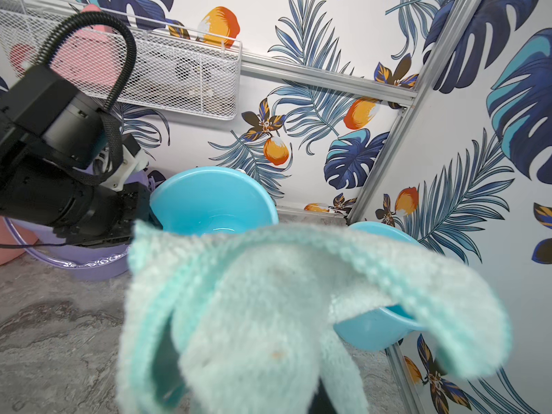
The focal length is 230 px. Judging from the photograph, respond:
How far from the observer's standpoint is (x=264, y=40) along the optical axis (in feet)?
1.659

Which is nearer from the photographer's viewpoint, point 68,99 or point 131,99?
point 68,99

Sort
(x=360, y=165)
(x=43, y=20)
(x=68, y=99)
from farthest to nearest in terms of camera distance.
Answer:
1. (x=360, y=165)
2. (x=43, y=20)
3. (x=68, y=99)

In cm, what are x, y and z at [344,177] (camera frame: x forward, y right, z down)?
(74.7, 22.4, -8.9)

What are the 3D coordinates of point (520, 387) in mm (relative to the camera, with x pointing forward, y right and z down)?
(319, 343, 236)

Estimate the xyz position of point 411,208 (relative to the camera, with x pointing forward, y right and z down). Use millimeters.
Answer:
(572, 341, 4)

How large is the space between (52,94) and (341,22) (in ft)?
1.705

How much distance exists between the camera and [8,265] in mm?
507

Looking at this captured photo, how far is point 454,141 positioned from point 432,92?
0.467 ft

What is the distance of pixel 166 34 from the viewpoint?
0.489 meters

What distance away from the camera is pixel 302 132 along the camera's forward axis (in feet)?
2.120

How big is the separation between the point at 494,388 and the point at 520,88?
43.3 cm

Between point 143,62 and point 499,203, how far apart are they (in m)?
0.669

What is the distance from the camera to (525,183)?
1.085 ft

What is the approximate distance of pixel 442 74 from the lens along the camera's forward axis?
507 mm

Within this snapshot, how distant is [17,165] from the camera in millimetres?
204

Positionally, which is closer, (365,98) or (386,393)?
(386,393)

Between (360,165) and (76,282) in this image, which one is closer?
(76,282)

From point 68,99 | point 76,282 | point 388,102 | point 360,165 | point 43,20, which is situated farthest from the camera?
point 360,165

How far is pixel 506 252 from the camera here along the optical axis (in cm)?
34.9

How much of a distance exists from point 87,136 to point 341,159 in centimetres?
61.3

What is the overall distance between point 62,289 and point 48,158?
0.413 metres

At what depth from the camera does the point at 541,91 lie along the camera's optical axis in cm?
31.9
